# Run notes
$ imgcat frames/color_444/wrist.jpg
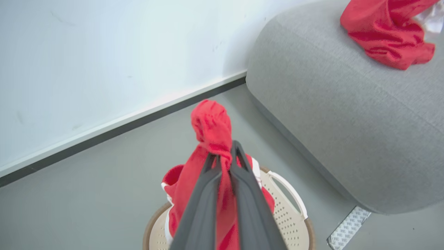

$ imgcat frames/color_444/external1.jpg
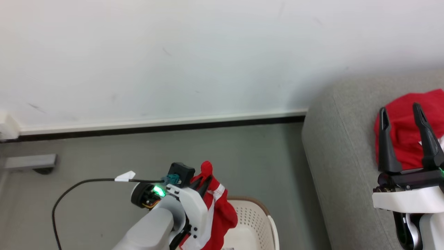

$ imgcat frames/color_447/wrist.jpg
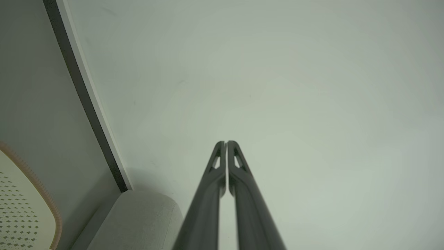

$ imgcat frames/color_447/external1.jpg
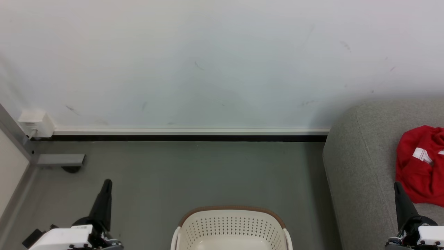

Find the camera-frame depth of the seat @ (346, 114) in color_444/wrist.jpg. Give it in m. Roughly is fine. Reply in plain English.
The seat @ (346, 114) in color_444/wrist.jpg sits about 0.34 m away.
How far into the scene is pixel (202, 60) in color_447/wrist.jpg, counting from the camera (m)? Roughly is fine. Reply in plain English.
The depth is 0.53 m.
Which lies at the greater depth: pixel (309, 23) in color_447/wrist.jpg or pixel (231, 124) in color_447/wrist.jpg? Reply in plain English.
Farther: pixel (231, 124) in color_447/wrist.jpg
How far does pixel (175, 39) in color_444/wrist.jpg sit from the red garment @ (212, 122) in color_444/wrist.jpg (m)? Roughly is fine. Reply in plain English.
Close to 0.48 m.
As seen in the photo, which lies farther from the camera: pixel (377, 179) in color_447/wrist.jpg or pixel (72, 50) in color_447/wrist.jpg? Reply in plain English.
Pixel (377, 179) in color_447/wrist.jpg is more distant.
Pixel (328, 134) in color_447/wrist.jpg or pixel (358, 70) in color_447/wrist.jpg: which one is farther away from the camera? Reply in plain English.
The more distant is pixel (328, 134) in color_447/wrist.jpg.
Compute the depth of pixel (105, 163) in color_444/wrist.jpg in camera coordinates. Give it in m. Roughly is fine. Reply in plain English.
About 0.53 m from the camera.
